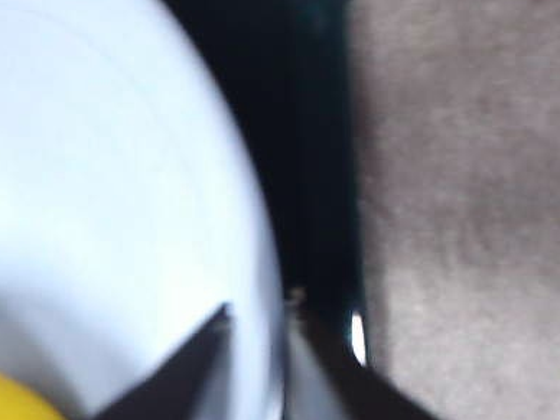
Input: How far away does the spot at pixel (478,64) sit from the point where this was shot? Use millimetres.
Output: That's 134 millimetres.
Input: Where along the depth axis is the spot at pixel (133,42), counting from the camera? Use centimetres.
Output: It's roughly 14.2 centimetres from the lens.
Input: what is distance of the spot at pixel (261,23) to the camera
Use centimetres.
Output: Close to 14.5 centimetres.
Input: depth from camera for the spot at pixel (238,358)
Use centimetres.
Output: 13.1 centimetres.
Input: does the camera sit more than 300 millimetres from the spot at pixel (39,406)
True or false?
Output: False
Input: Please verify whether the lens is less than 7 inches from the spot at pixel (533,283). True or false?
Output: True
